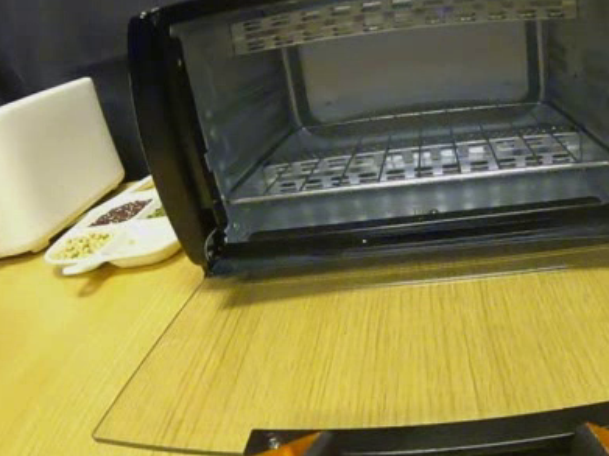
Say the depth of the spot at pixel <249, 399>. [inches] Return JSON. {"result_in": 8.5}
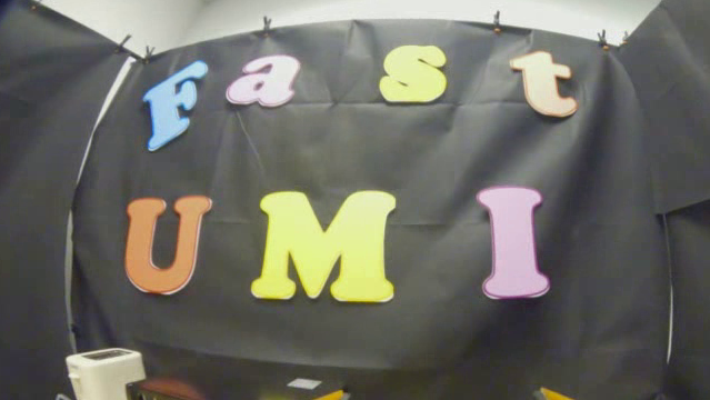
Say the depth of the spot at pixel <651, 249>. [inches] Return JSON. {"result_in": 25.3}
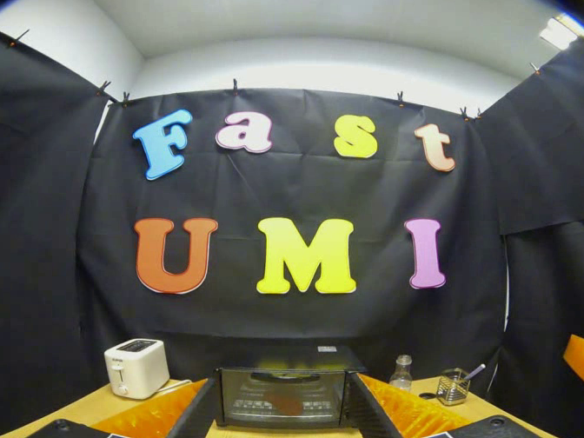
Say the depth of the spot at pixel <90, 129>. [inches] Return JSON. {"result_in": 33.8}
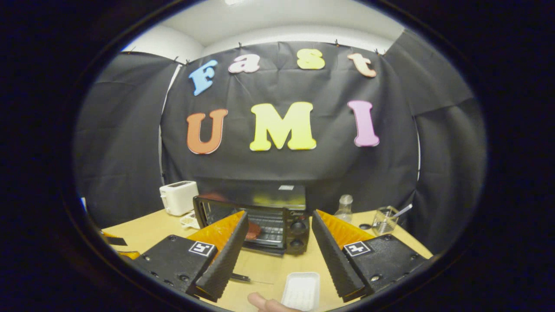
Say the depth of the spot at pixel <389, 167>. [inches] Return JSON. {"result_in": 23.7}
